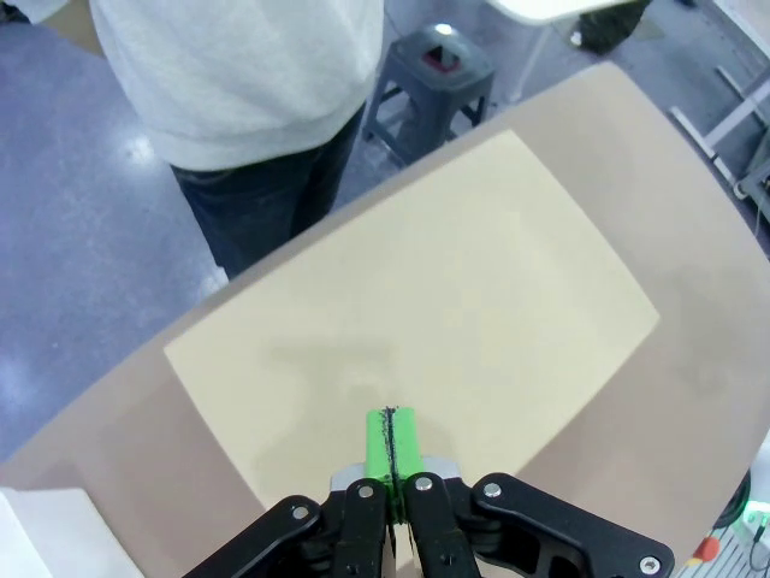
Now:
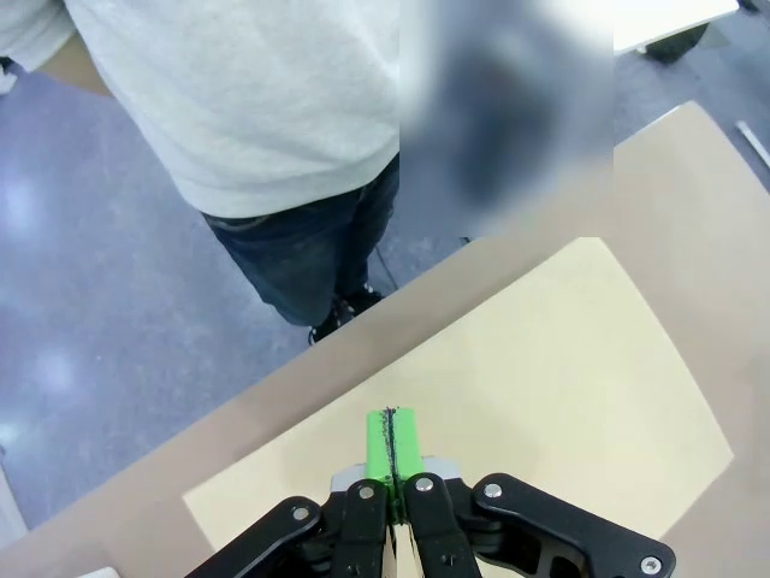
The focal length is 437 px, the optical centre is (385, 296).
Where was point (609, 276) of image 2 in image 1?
[527, 164]
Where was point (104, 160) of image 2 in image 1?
[57, 152]
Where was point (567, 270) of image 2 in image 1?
[491, 157]
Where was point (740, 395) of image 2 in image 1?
[669, 300]
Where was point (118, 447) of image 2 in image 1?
hidden
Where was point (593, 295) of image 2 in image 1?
[515, 176]
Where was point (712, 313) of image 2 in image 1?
[633, 229]
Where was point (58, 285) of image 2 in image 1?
[13, 276]
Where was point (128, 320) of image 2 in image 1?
[82, 307]
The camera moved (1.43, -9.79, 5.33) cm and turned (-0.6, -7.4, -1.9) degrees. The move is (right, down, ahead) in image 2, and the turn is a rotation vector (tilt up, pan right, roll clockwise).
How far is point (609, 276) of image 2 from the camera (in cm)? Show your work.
Match in image 1: (527, 164)
Lens distortion: too large to triangulate
Estimated depth ≈ 27.6 cm
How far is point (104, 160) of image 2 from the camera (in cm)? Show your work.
Match in image 1: (57, 152)
Lens distortion: too large to triangulate
Estimated depth ≈ 155.7 cm
